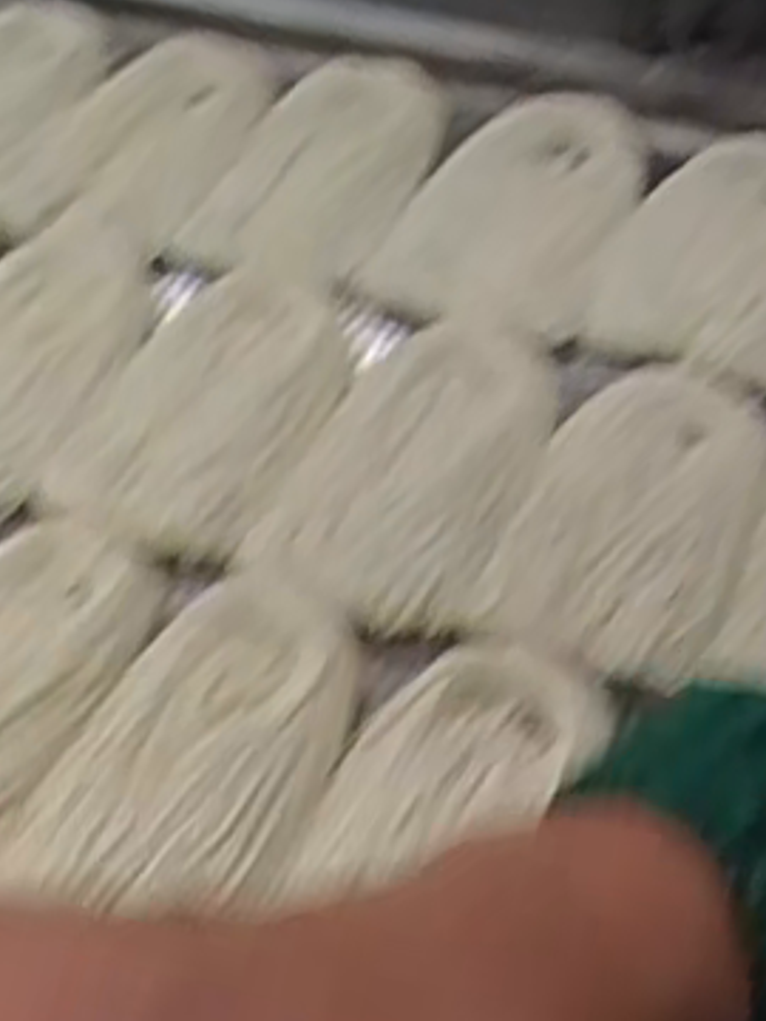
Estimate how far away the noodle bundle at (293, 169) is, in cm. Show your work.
Edge pixels: (382, 57), (222, 271)
True size ≈ 11.4 cm
Apparent size = √((382 - 222)² + (271 - 57)²) = 267 px
Focal length ≈ 1710 px
Distance = focal length × true size / apparent size = 1710 × 11.4 / 267 = 73.0 cm
